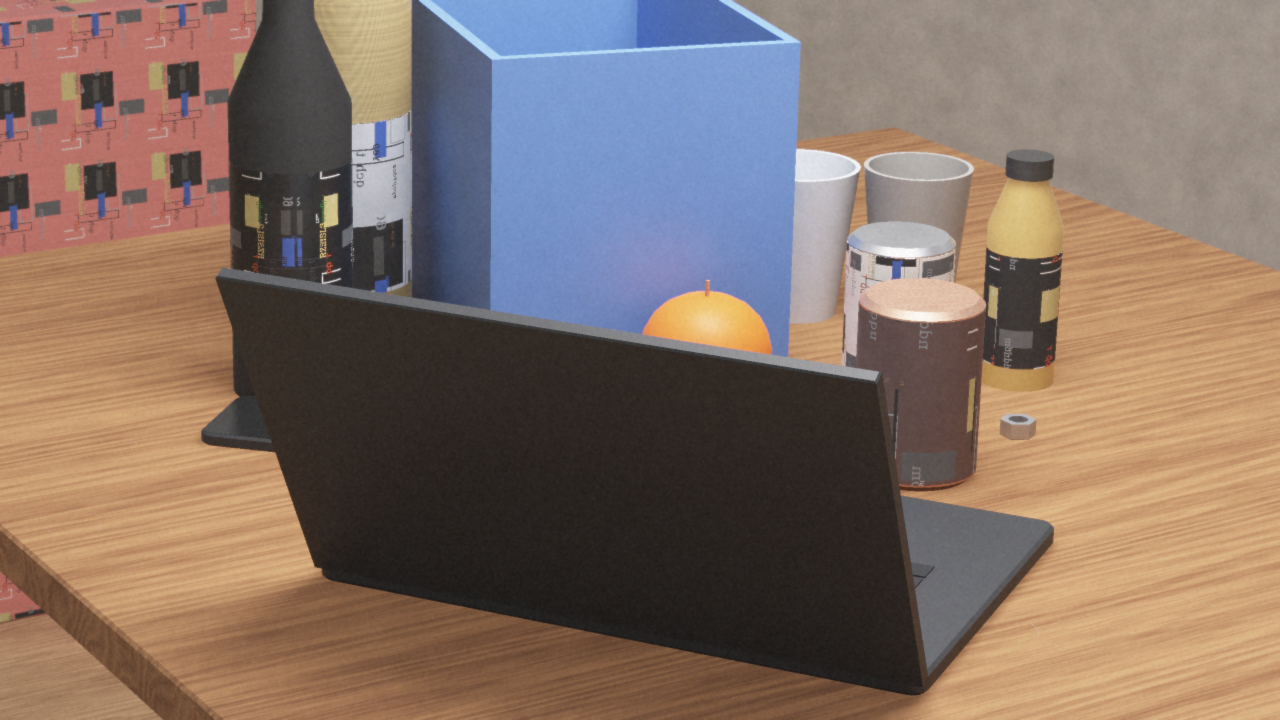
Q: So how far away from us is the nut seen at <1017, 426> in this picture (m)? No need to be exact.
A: 1.9 metres
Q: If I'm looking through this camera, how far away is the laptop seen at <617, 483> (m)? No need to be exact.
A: 1.5 metres
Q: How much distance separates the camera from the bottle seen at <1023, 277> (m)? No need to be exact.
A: 2.0 metres
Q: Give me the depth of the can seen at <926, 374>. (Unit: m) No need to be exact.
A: 1.8 metres
